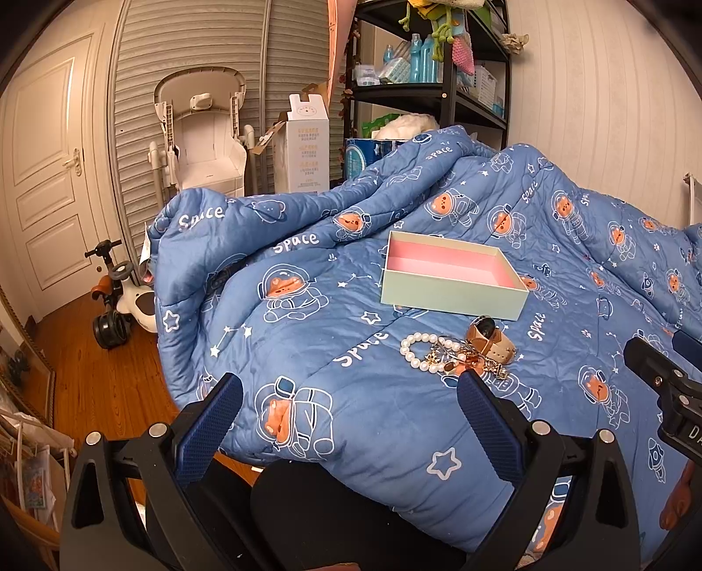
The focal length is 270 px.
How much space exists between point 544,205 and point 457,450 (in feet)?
1.939

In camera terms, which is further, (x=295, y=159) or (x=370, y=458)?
(x=295, y=159)

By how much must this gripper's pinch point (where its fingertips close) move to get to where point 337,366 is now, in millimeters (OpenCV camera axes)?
(-12, 31, 114)

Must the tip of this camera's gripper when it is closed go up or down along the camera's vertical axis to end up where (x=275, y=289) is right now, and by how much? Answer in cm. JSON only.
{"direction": "up", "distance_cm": 4.3}

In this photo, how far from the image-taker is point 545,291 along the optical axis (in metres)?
0.390

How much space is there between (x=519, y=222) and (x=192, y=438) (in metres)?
0.631

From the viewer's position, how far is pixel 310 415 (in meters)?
0.211

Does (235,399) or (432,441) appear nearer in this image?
(235,399)

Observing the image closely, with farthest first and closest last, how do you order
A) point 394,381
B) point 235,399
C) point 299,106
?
1. point 299,106
2. point 394,381
3. point 235,399

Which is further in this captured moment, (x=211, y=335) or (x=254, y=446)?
(x=211, y=335)

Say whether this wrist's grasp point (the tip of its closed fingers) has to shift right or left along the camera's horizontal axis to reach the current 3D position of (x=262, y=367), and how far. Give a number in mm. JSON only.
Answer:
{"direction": "left", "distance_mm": 88}

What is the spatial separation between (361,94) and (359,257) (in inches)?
34.18

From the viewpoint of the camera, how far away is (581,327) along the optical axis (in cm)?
30.7

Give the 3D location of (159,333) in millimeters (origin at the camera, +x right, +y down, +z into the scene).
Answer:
(-255, 50, 290)

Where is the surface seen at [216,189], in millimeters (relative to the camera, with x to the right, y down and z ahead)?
(-606, -485, 1048)

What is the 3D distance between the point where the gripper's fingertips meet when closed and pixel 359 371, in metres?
0.118

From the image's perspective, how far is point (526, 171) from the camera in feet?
1.544

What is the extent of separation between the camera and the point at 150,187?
968 mm

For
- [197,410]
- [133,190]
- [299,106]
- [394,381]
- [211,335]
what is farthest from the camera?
[133,190]

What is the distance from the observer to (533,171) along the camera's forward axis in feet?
1.541

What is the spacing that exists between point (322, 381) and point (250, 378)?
0.083m

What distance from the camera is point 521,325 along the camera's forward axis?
316mm

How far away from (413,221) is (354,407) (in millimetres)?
407

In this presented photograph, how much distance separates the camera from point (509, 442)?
0.062m

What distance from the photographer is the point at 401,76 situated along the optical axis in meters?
0.780

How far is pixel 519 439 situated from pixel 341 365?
0.644ft

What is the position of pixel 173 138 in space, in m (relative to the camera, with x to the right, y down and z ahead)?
(-0.810, -0.720, 0.877)
